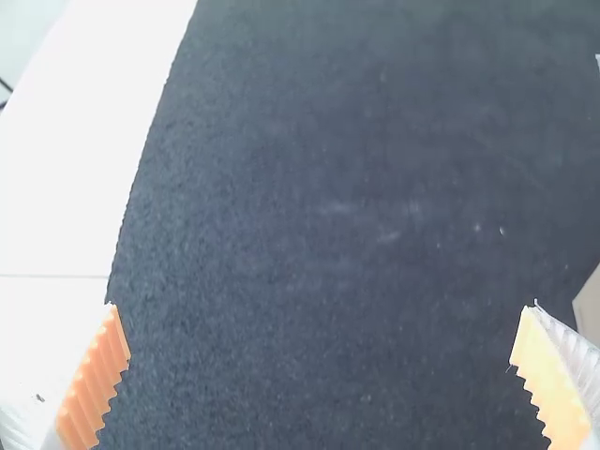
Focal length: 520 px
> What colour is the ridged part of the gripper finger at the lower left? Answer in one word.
Orange
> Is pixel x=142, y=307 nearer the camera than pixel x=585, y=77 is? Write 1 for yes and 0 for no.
1
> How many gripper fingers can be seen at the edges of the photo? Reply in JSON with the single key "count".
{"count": 2}
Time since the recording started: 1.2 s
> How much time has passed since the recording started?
1.2 s have passed since the recording started.
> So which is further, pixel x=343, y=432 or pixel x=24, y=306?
pixel x=24, y=306
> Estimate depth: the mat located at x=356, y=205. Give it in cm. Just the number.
40.1
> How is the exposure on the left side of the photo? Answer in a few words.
Very bright, overexposed
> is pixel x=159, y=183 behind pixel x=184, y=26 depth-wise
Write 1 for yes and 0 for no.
0
